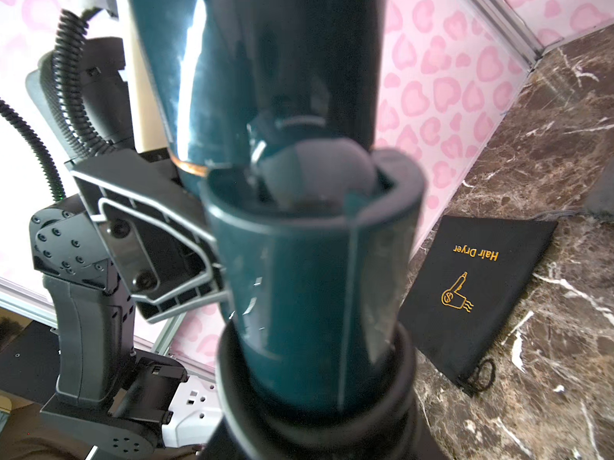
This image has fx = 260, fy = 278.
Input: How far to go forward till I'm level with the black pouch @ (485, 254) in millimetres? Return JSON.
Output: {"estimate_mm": 306}
